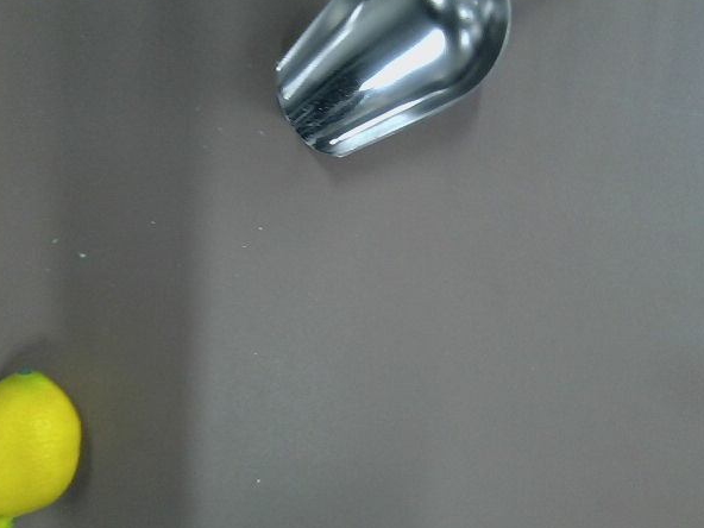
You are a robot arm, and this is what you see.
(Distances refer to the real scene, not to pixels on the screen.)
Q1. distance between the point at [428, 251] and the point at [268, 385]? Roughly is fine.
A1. Approximately 15 cm

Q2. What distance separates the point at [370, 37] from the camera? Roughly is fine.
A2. Approximately 33 cm

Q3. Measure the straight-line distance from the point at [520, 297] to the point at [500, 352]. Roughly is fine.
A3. Approximately 4 cm

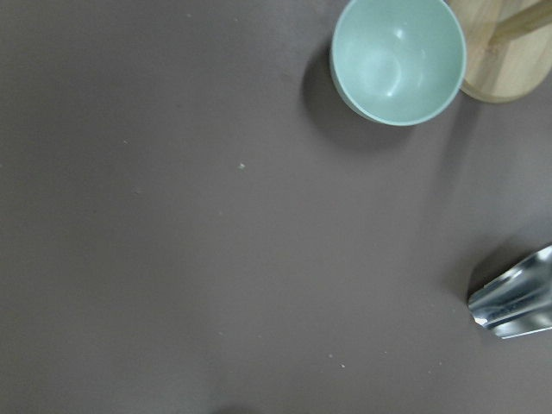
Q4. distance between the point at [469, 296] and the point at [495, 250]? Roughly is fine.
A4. Approximately 6 cm

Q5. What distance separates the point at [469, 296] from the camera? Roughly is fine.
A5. Approximately 46 cm

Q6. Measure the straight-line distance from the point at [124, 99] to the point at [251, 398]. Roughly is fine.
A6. Approximately 33 cm

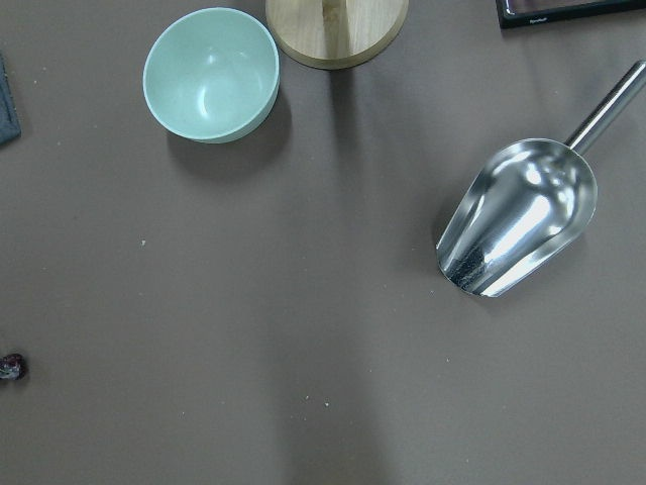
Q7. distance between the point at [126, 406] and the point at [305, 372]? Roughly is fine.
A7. Approximately 18 cm

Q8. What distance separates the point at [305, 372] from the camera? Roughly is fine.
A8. Approximately 44 cm

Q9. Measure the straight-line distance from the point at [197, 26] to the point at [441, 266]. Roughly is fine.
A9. Approximately 33 cm

